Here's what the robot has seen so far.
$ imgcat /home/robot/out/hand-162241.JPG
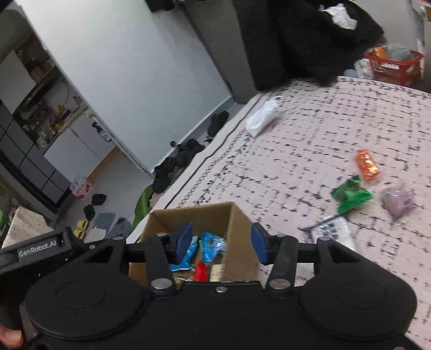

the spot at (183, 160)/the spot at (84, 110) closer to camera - The spot at (183, 160)
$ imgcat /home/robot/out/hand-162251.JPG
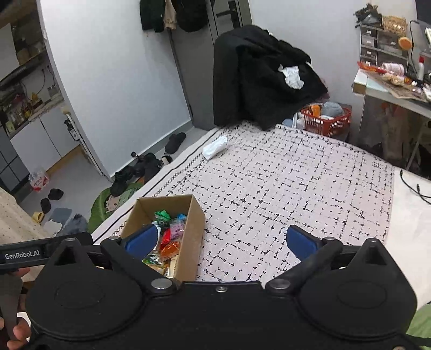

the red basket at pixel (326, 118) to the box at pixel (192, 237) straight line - 582 millimetres
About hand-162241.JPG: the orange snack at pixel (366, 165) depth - 245 millimetres
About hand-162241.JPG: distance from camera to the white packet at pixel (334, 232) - 217 millimetres
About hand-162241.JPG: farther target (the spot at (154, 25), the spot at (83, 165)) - The spot at (83, 165)
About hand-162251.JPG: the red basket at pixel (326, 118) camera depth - 618 millimetres
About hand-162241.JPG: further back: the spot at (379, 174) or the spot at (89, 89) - The spot at (89, 89)
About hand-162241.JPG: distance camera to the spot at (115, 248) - 75 millimetres
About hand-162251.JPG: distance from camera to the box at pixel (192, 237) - 383 millimetres
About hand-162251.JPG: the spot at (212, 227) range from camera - 469 millimetres
